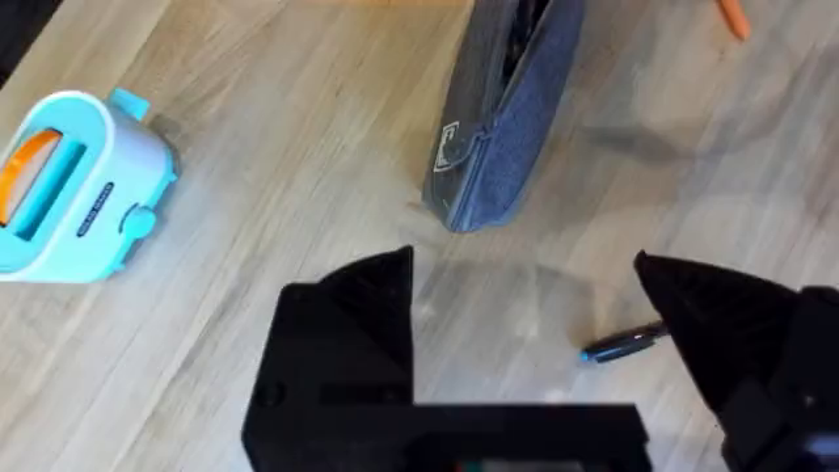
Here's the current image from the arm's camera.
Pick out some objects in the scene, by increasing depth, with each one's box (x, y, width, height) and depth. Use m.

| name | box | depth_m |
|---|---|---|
| toy toaster | [0, 89, 177, 194] | 0.315 |
| black pen | [581, 321, 88, 42] | 0.368 |

